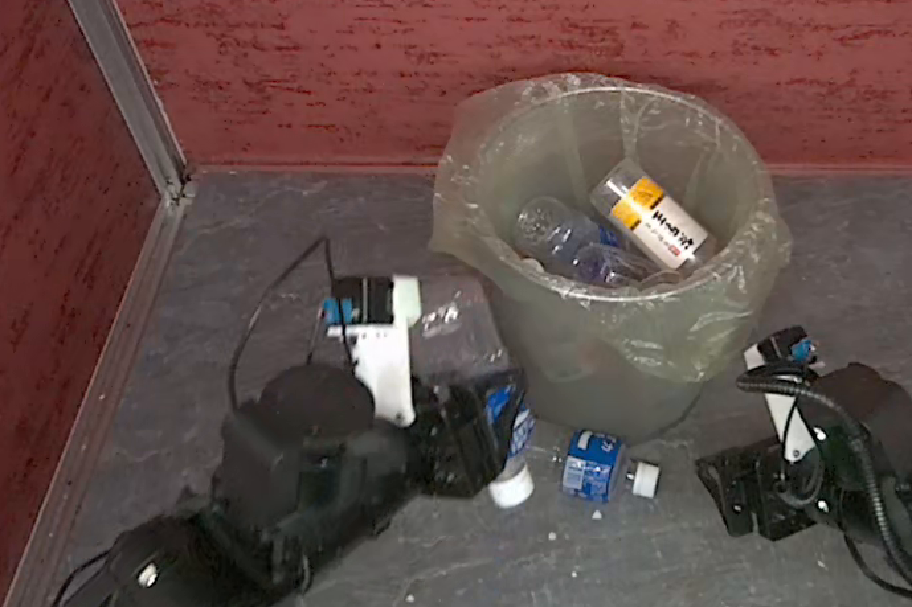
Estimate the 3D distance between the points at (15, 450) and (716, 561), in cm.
70.3
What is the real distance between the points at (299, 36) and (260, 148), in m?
0.203
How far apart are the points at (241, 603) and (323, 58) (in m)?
0.792
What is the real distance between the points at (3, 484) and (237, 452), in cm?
62.7
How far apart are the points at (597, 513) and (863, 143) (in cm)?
60.0
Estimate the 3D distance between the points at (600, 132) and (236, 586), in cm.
57.3
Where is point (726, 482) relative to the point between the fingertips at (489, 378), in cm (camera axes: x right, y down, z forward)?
17.2, 7.9, 2.2
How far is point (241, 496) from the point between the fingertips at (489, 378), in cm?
22.7
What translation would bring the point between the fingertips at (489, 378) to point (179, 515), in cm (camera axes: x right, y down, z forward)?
-14.8, 5.2, -17.2
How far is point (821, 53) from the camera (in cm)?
111.8
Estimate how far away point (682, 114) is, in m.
0.908
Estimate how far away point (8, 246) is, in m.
0.933
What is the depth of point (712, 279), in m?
0.769
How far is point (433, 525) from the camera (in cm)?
94.1
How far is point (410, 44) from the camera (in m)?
1.117
